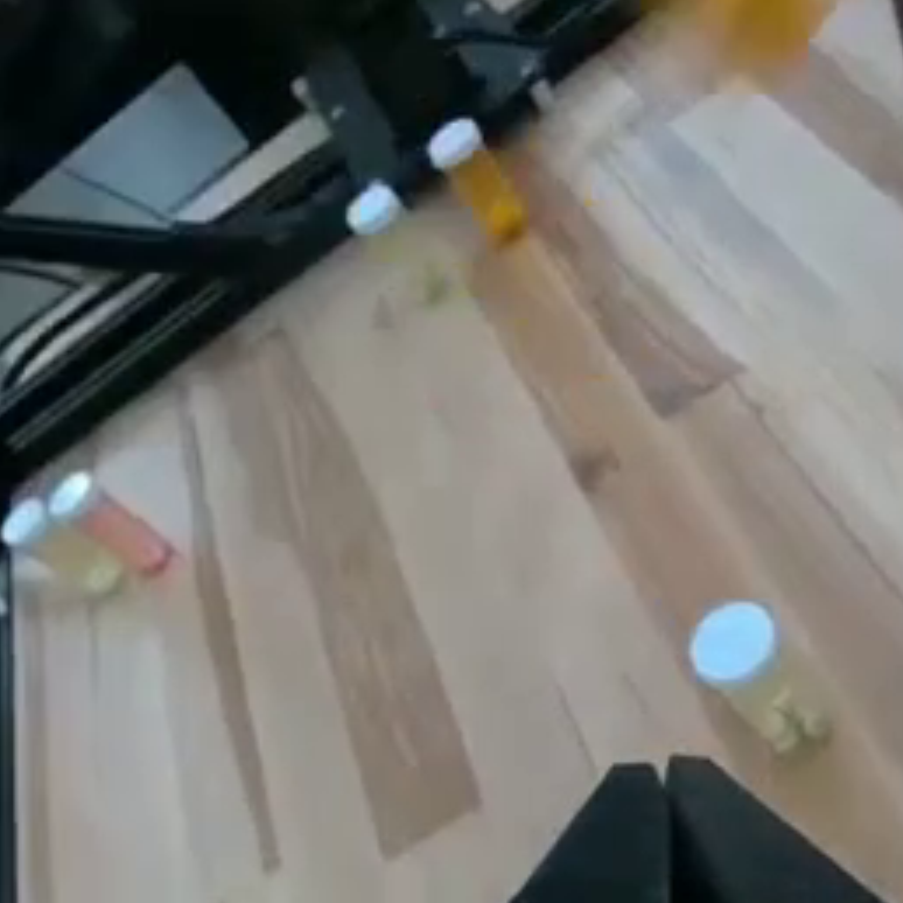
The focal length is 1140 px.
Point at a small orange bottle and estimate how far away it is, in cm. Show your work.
Position in the image: (463, 155)
Opposite edges: (441, 128), (521, 229)
Apparent size = √((521 - 441)² + (229 - 128)²) = 129 px
Actual size ≈ 6.4 cm
Depth = focal length × actual size / apparent size = 1140 × 6.4 / 129 = 56.6 cm
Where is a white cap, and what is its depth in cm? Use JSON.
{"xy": [733, 642], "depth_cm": 33.0}
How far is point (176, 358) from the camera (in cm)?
70.7
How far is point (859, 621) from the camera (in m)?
0.39
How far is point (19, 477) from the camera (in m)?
0.73
